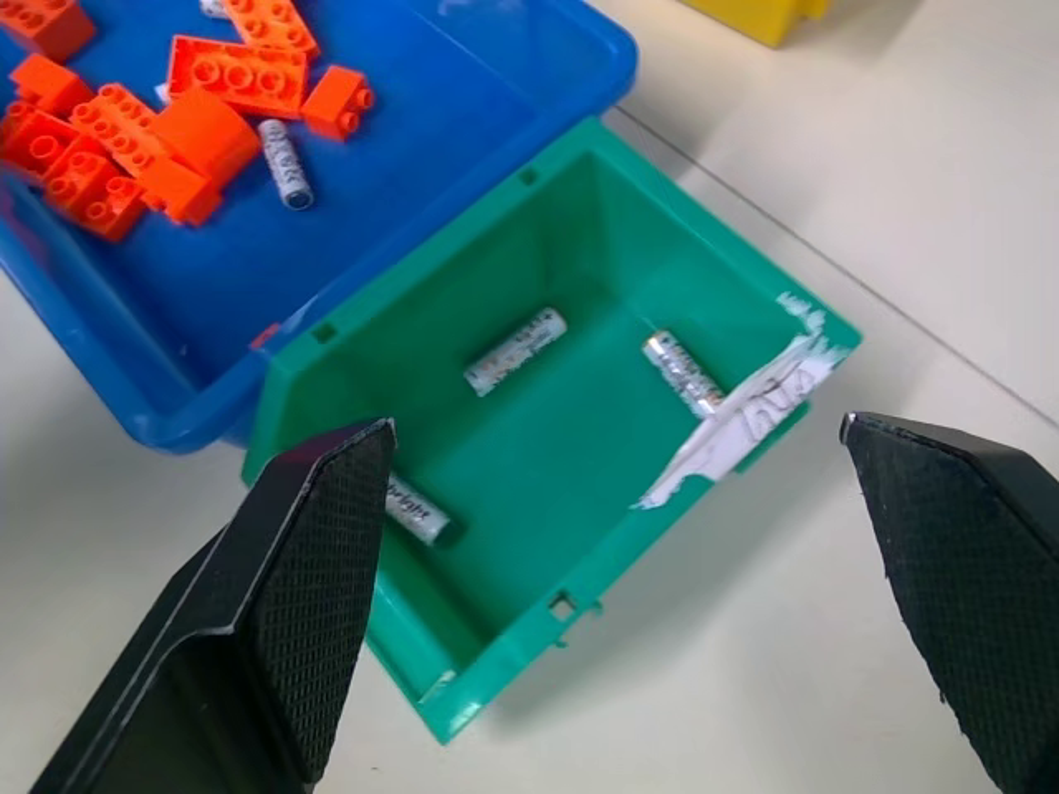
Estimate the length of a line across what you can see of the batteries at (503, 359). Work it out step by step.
Actual span ≈ 4.8 cm
Opposite edges: (470, 386), (560, 315)
Apparent span = √((560 − 470)² + (386 − 315)²) = 115 px
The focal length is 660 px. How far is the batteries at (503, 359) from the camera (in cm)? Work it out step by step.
Depth = focal length × actual span ÷ apparent span = 660 × 4.8 ÷ 115 = 27.5 cm
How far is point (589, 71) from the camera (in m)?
0.277
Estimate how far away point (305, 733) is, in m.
0.066
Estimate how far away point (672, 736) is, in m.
0.218
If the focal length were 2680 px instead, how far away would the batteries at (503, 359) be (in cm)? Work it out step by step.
Depth = focal length × actual span ÷ apparent span = 2680 × 4.8 ÷ 115 = 111.9 cm
